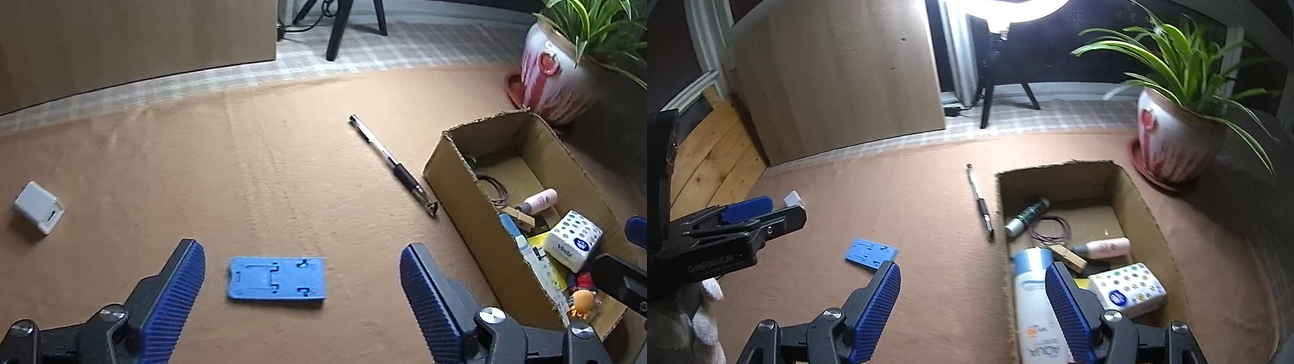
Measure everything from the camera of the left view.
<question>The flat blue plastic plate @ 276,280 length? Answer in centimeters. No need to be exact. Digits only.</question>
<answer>8</answer>
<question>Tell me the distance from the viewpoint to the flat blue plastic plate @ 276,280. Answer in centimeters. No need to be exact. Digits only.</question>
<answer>28</answer>
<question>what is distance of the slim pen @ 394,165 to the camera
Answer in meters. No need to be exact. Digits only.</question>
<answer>0.38</answer>
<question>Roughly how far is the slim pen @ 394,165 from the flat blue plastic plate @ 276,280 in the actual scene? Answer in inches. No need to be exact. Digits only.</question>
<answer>7</answer>
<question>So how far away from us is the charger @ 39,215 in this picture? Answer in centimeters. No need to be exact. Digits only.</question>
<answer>27</answer>
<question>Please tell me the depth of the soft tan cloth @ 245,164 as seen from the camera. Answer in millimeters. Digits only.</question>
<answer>365</answer>
